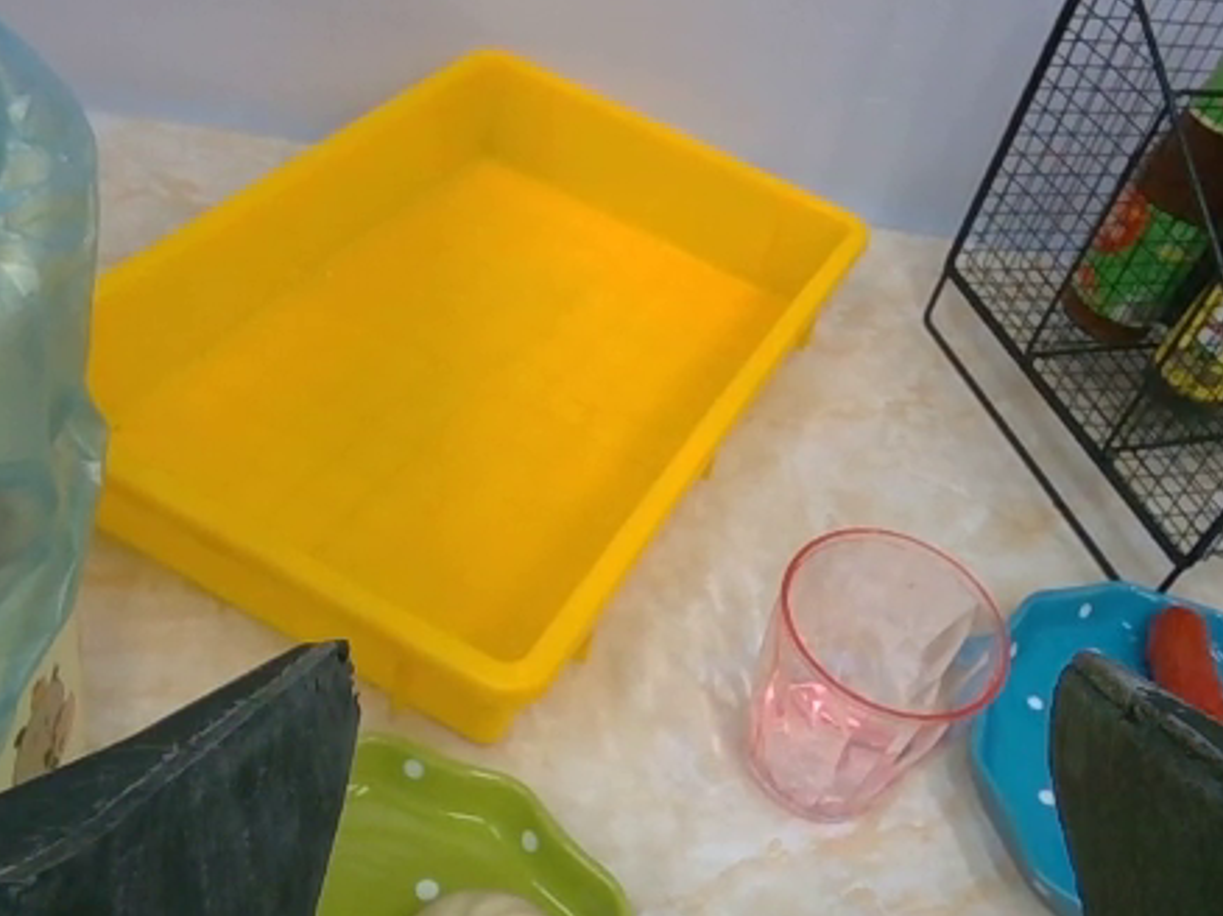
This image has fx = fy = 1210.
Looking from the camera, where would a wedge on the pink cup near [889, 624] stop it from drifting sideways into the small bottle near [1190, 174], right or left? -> right
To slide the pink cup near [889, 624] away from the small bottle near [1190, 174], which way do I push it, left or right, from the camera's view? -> left
